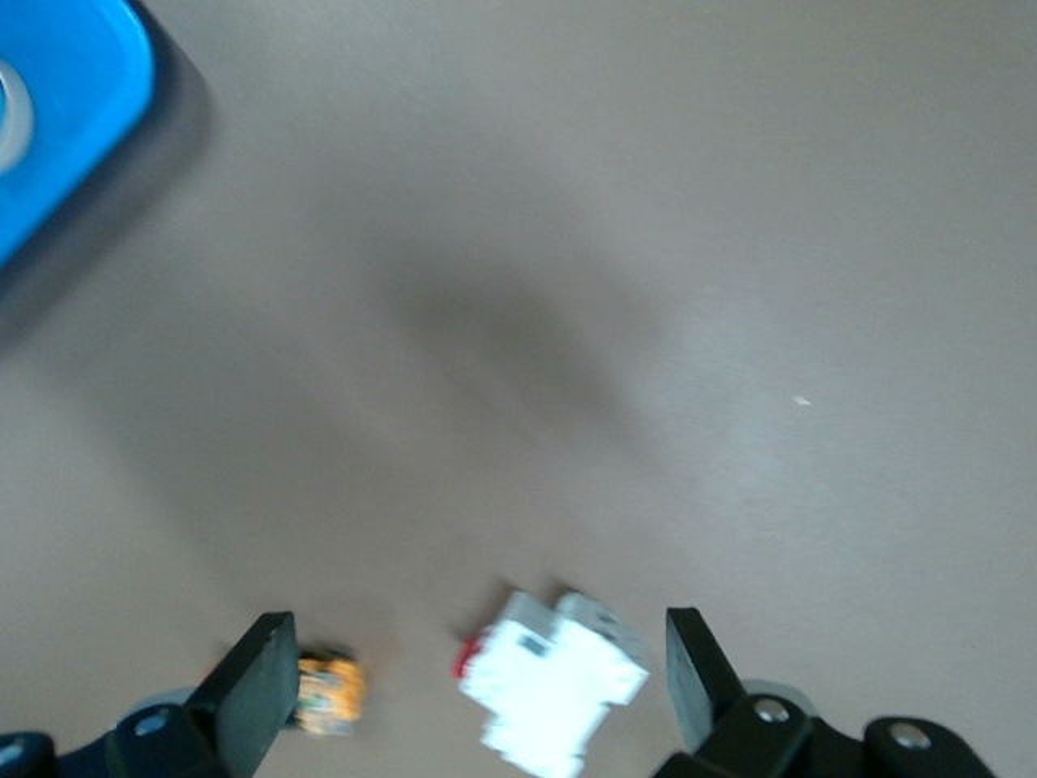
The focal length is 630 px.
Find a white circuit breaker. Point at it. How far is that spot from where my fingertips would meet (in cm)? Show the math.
Where the fingertips would meet: pixel (481, 620), depth ≈ 16.4 cm
White circuit breaker: pixel (548, 671), depth ≈ 29.2 cm
Ahead = object depth − fingertip depth = 29.2 − 16.4 = 12.8 cm
Right of the fingertips ≈ 2.3 cm
Down from the fingertips ≈ 7.1 cm
Straight-line distance = √(ahead² + right² + down²) = √(12.8² + 2.3² + 7.1²) = 14.8 cm
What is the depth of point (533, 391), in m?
0.316
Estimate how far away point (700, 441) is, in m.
0.306
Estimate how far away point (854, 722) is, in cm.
30.7
